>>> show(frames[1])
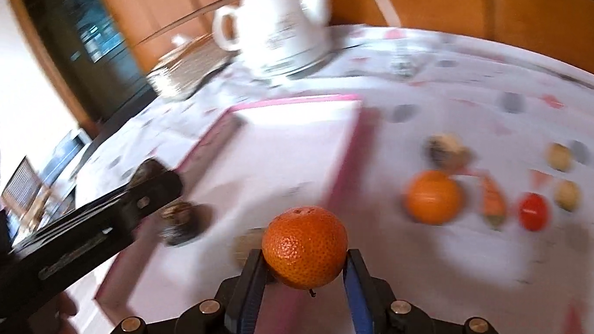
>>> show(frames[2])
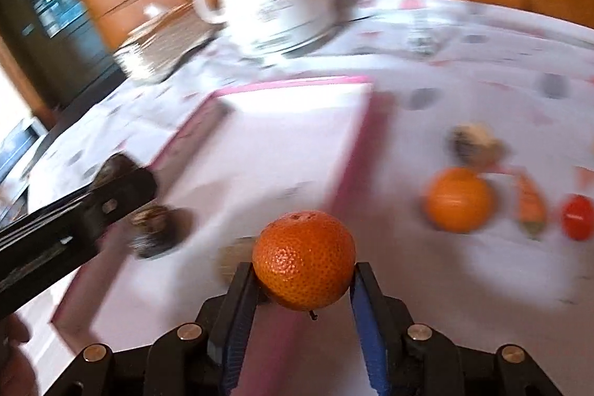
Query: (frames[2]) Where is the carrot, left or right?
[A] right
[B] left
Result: [A]
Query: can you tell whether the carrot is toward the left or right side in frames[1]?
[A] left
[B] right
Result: [B]
